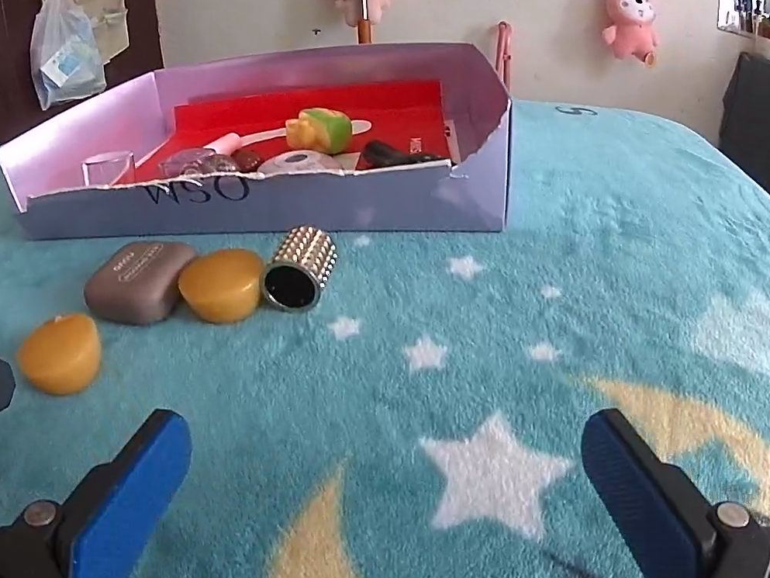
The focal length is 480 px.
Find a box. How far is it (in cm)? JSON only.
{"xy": [131, 118], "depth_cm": 37.3}
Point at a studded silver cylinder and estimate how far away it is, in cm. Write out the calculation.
Position in the image: (295, 279)
Edge pixels: (280, 309), (317, 228)
Span in pixels = √((317 − 280)² + (309 − 228)²) = 89 px
Actual span ≈ 3.7 cm
Distance = focal length × actual span ÷ span in pixels = 480 × 3.7 ÷ 89 = 20.0 cm
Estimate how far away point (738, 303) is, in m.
0.17
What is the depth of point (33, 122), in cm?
82.0
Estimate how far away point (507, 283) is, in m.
0.20
